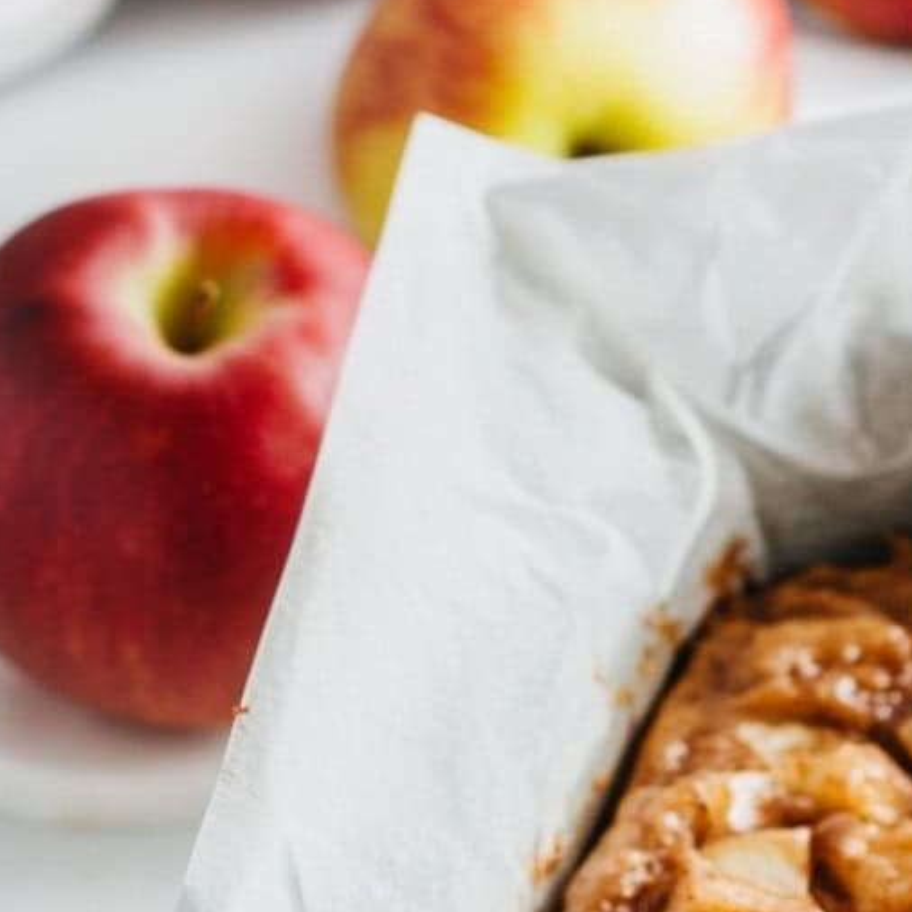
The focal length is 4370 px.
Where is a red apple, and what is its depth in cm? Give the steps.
Position in the image: (130, 438)
Edges: (62, 689), (204, 188)
Size in the image = √((204 − 62)² + (689 − 188)²) = 521 px
Actual size ≈ 7.1 cm
Depth = focal length × actual size ÷ size in the image = 4370 × 7.1 ÷ 521 = 59.6 cm
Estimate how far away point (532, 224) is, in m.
0.577
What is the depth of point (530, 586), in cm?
56.2
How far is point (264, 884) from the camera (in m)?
0.505
